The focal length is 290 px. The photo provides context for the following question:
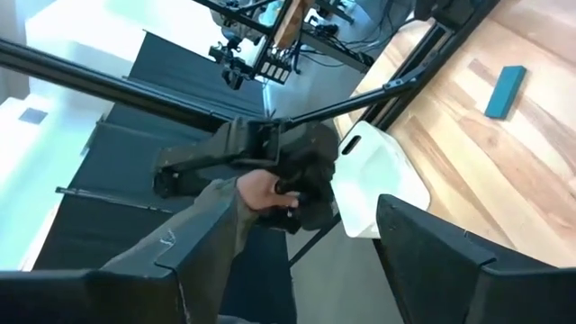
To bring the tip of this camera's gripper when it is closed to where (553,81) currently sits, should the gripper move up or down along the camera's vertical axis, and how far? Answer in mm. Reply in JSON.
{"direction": "up", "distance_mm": 117}

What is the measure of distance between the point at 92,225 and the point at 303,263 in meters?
1.53

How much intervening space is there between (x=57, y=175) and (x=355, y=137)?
336.9cm

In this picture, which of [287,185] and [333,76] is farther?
[333,76]

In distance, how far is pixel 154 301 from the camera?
0.05m

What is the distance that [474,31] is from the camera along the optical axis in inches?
19.16

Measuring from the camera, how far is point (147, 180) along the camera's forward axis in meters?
2.44

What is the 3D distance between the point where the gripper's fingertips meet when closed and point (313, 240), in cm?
222.7

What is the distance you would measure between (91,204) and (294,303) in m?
1.65

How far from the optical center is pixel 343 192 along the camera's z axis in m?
0.58

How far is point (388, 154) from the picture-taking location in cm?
57.2

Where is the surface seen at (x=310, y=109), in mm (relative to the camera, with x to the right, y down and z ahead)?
(235, -489, 2838)

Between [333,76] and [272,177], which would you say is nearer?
[272,177]

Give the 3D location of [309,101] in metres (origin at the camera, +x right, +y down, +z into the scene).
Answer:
(0.232, -0.582, 2.913)

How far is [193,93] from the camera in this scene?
3520mm

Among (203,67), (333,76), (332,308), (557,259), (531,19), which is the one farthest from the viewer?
(203,67)

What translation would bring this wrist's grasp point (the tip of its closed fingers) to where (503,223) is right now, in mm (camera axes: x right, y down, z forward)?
(270, 64, 264)

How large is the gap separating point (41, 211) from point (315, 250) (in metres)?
2.55

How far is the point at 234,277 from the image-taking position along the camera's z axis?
2.16 m

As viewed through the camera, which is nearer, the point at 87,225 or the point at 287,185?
the point at 287,185

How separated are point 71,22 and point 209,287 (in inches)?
164.37

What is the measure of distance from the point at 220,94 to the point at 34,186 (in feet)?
7.01

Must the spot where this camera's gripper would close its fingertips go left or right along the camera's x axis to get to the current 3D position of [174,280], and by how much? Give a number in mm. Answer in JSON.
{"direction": "left", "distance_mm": 32}

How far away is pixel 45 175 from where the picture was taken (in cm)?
289.2

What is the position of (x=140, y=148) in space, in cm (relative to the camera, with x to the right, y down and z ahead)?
(-133.6, -10.1, 268.8)

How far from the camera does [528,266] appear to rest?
5.9 centimetres

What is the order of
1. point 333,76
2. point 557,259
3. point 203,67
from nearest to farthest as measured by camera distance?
1. point 557,259
2. point 333,76
3. point 203,67
